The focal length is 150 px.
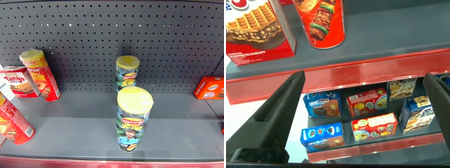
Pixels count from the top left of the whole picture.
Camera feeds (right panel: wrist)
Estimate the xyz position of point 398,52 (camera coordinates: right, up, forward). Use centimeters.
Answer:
(9.4, 4.8, 23.0)

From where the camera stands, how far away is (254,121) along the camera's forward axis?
0.082 meters

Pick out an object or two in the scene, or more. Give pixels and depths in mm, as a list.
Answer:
- red can (321,23): 224 mm
- waffle box (249,26): 207 mm

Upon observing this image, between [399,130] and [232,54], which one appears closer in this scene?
[232,54]

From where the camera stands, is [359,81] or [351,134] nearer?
[359,81]

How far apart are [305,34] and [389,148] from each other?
1.564ft

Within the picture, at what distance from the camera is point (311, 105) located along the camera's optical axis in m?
0.593

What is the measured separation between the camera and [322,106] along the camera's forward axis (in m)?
0.589

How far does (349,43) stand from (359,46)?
0.066 ft

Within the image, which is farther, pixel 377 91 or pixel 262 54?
pixel 377 91

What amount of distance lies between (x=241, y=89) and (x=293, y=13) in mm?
199

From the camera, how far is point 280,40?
229mm

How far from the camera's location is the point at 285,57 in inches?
9.96

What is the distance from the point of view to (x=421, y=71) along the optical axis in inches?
9.20

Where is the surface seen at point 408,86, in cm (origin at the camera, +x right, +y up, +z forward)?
(27.9, -1.0, 57.6)

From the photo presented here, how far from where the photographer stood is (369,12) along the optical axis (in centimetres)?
31.7

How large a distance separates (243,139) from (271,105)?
0.95 inches

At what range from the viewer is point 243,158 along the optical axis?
65 mm
